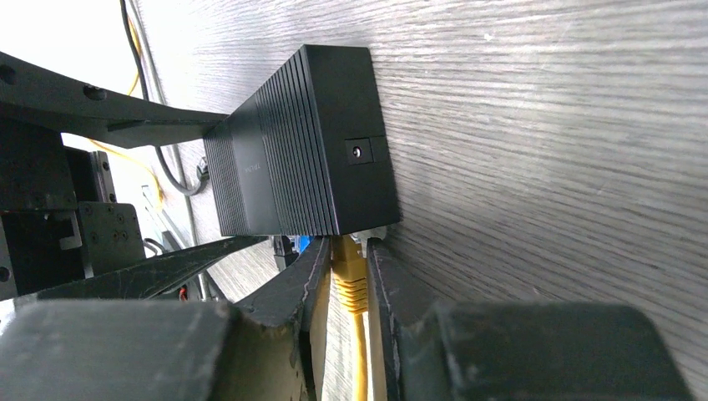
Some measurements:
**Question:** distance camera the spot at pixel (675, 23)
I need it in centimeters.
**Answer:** roughly 6.7 cm

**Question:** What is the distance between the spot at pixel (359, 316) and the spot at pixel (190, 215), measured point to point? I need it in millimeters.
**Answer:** roughly 332 mm

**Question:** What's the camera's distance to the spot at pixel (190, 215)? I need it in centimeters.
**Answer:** roughly 41.4 cm

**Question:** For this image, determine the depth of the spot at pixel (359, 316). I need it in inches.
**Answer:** roughly 5.7 in

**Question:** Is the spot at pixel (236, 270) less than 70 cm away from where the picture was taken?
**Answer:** yes

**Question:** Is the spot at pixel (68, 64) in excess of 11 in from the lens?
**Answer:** yes

